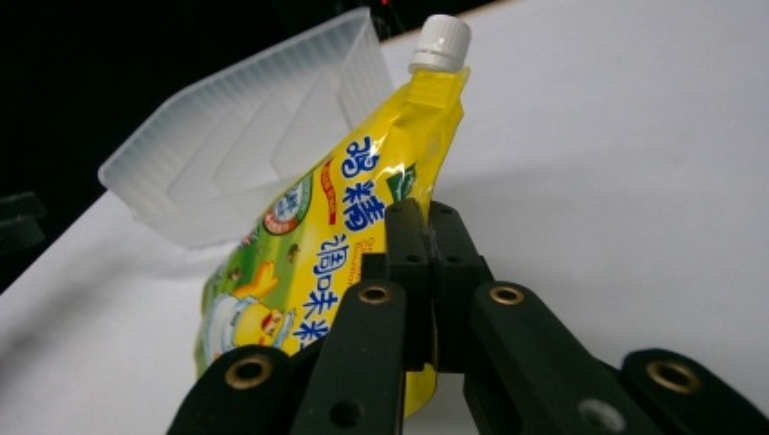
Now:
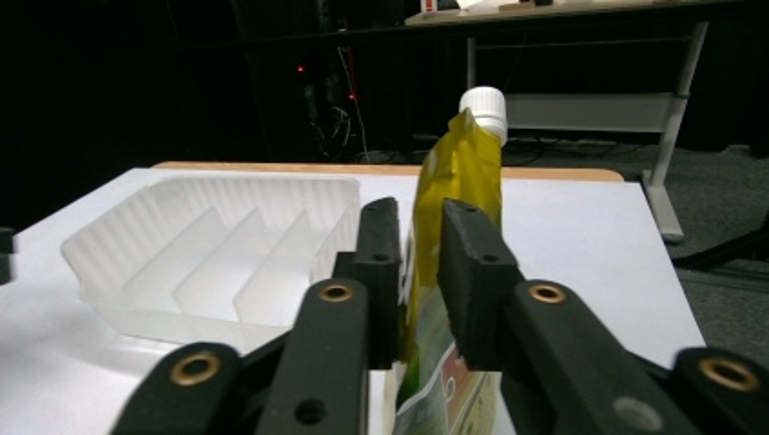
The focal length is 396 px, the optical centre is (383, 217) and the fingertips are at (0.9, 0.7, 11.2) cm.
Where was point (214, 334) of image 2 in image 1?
[260, 204]
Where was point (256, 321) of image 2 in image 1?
[295, 172]
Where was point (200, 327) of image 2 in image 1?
[245, 201]
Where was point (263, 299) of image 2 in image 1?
[299, 150]
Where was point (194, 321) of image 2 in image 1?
[238, 198]
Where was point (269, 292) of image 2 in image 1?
[302, 143]
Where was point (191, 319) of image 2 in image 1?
[235, 197]
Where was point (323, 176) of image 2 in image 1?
[324, 27]
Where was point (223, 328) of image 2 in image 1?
[267, 192]
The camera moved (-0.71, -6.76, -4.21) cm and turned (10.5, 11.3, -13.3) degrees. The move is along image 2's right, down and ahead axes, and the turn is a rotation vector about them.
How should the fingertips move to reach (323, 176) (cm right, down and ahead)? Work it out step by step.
Same point in image 1: (324, 27)
Lens distortion: small
Without the rotation = (324, 27) rotated by (-10.5, -11.3, 13.3) degrees = (285, 87)
Parallax in y = 87 - 176 = -89 px
Pixels from centre = 87 - 217 = -130 px
Depth = (focal length · move down - pixels from centre · move ahead) / parallax = (396 · (-6.76) - (-130) · (-4.21)) / (-89) = (-2676.96 - 547.3) / (-89) = -3224.26 / (-89) = 36.2 cm
Right of the camera = (x - centre x) · depth / focal length = (323 - 383) · 36.2 / 396 = -5.5 cm
Down from the camera = (y - centre y) · depth / focal length = (176 - 217) · 36.2 / 396 = -3.7 cm
Offset = (right, down, depth) - fingertips = (-5.5, -3.7, 36.2) - (0.9, 0.7, 11.2) = (-6.4, -4.4, 25.0) cm
Between the fingers? no
